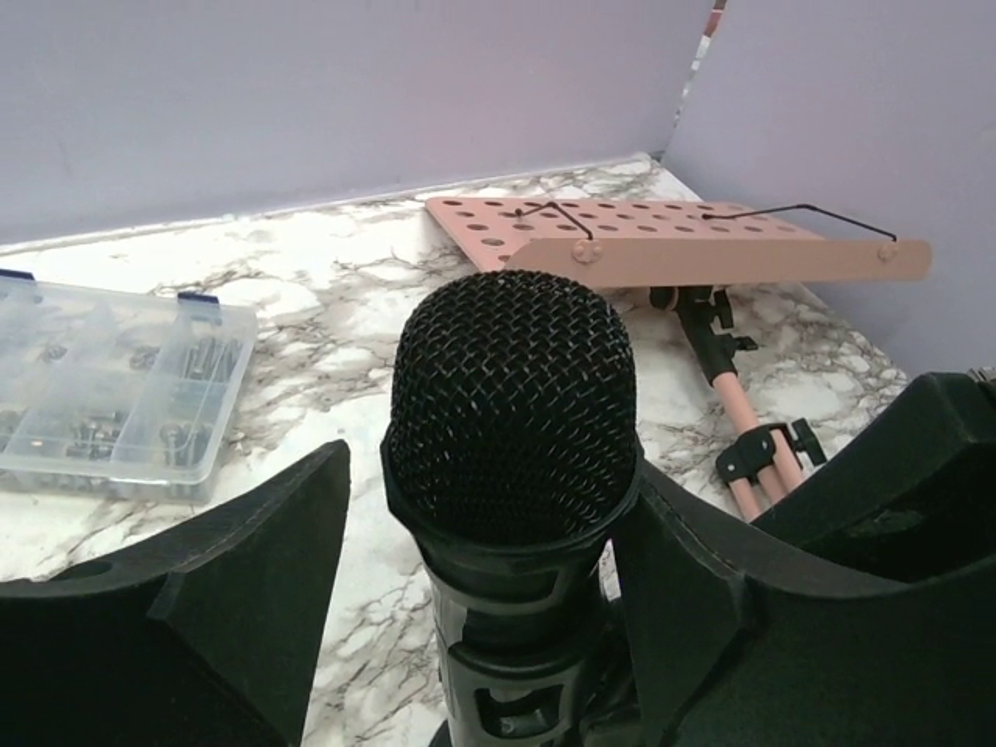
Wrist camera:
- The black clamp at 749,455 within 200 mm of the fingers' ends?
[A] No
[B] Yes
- [A]
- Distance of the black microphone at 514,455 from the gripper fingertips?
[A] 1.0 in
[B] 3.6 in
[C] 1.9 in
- [C]
